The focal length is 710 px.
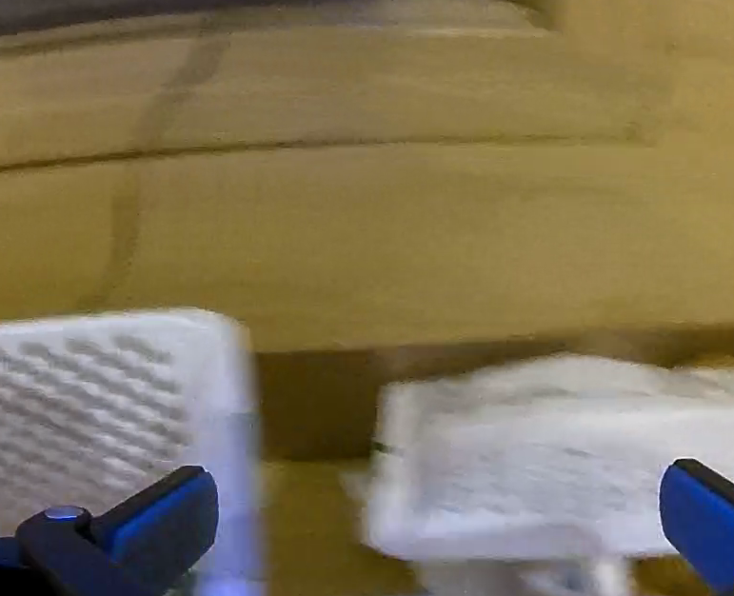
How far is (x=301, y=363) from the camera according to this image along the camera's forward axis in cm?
39.1

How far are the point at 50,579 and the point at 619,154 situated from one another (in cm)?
32.1

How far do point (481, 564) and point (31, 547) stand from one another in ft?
0.815

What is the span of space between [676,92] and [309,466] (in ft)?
0.994

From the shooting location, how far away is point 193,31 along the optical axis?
0.972 ft

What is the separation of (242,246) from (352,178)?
0.214ft

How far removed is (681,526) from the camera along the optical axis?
11.9cm

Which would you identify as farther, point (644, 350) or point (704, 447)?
point (644, 350)

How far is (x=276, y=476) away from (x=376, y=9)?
0.913ft

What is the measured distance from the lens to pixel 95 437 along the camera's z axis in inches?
12.11

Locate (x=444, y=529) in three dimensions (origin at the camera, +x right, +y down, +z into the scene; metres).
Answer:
(0.030, 0.095, 0.278)

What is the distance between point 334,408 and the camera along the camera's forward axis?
410 millimetres

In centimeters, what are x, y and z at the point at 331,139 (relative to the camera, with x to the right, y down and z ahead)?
(-1.7, -7.3, 32.3)

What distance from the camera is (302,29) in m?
0.297

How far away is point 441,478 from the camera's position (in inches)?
11.88

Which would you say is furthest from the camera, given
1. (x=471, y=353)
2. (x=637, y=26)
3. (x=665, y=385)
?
(x=471, y=353)

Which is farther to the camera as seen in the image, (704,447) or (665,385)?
(665,385)

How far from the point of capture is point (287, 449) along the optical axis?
43.0cm

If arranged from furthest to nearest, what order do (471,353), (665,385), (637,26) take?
(471,353)
(665,385)
(637,26)

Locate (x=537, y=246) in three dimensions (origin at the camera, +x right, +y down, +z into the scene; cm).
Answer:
(8.8, -2.7, 35.9)

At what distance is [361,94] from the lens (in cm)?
31.4

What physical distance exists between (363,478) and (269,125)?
8.59 inches
